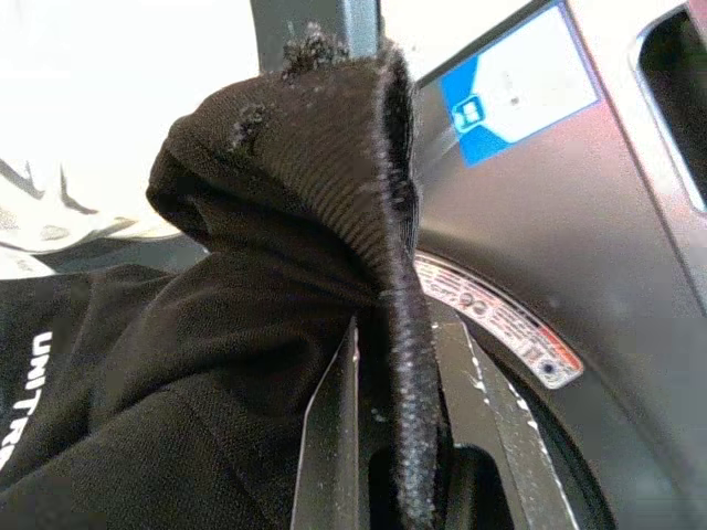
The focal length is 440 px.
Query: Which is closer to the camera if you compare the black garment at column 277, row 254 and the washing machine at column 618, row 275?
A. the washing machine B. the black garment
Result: B
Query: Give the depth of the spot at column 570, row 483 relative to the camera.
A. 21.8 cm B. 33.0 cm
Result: A
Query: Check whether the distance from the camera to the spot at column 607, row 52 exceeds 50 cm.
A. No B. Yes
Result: A
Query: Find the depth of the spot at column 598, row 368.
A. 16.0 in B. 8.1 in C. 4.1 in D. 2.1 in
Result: B
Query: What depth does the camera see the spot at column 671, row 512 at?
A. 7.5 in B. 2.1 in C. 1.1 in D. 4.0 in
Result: A
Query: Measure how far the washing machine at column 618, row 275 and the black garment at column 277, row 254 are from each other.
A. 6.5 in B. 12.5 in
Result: A
